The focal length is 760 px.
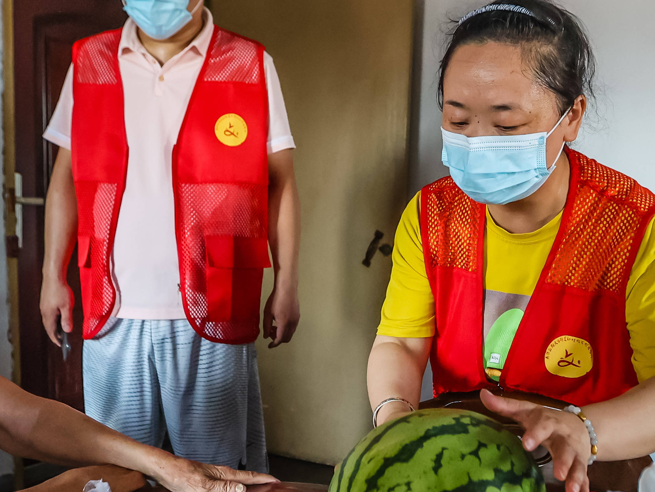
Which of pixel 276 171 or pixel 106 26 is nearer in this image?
pixel 276 171

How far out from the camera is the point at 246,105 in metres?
2.07

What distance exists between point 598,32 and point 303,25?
1.23 m

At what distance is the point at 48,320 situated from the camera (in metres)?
2.07

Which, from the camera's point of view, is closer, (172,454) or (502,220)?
(172,454)

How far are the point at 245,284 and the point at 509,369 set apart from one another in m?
0.80

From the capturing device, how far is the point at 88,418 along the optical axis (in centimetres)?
130

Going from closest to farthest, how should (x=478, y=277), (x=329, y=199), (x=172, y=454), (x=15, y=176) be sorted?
(x=172, y=454) < (x=478, y=277) < (x=15, y=176) < (x=329, y=199)

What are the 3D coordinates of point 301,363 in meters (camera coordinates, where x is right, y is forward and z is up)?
(-0.13, 3.57, -0.55)

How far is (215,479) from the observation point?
3.79ft

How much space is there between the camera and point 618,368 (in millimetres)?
1517

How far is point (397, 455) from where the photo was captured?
2.45 ft

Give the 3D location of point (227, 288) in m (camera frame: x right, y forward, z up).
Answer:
(-0.27, 2.02, -0.11)

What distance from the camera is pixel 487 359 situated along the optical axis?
155cm

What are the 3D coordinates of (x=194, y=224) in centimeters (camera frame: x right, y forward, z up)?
(-36, 200, 6)

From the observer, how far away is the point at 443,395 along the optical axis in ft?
4.81

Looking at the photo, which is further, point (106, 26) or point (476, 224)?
point (106, 26)

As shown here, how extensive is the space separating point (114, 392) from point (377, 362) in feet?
2.69

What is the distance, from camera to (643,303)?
1.42 m

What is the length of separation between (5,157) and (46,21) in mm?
637

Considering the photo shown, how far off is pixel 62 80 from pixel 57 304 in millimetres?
1424

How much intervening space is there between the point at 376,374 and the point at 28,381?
6.75ft

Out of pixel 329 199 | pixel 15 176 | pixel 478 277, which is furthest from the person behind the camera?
pixel 329 199
